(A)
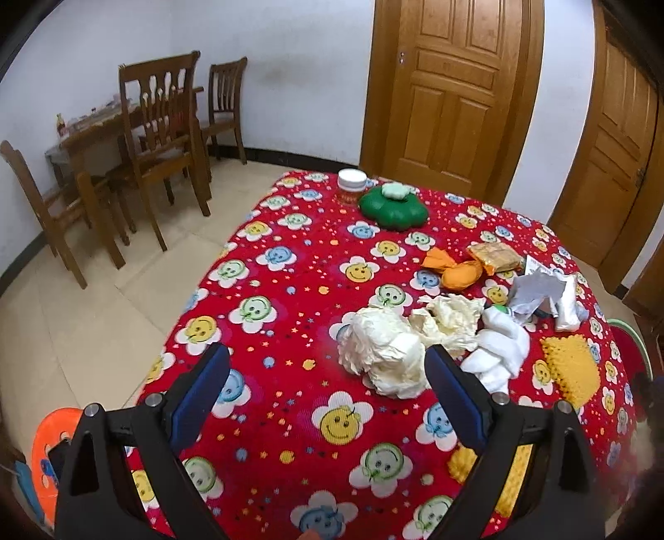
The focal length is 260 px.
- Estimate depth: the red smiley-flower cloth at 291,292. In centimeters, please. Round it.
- 23 centimetres.
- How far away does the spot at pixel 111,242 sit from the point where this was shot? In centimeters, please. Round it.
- 92 centimetres.
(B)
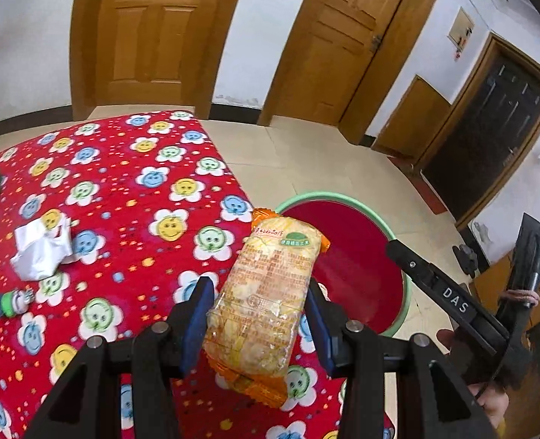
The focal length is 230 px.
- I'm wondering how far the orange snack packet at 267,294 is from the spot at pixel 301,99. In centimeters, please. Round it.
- 195 centimetres.
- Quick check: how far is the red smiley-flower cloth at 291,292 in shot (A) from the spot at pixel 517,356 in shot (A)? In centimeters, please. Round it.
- 21 centimetres.
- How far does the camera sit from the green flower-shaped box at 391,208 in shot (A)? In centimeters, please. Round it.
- 31 centimetres.
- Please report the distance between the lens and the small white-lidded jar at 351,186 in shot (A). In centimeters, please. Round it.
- 33 centimetres.
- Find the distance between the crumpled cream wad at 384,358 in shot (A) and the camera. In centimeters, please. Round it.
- 14 centimetres.
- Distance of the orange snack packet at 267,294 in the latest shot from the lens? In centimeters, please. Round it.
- 10 centimetres.
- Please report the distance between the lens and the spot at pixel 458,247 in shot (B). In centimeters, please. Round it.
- 155 centimetres.
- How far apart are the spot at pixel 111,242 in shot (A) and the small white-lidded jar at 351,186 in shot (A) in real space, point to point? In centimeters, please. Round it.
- 125 centimetres.
